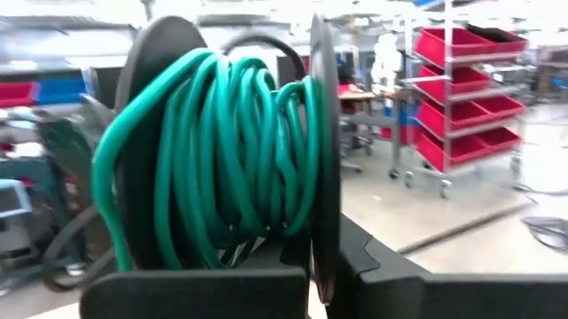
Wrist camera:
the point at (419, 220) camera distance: 8 feet
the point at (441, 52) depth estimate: 8 feet
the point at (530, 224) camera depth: 7 feet
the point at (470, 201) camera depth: 8 feet
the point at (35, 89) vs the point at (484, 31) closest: the point at (484, 31)
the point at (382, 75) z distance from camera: 10 feet
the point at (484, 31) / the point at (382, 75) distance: 3 feet
